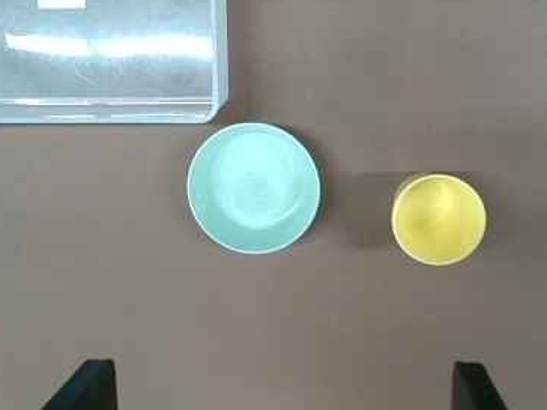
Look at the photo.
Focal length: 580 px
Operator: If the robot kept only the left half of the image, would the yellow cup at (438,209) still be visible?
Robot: no
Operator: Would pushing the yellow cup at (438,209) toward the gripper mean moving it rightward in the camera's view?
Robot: no
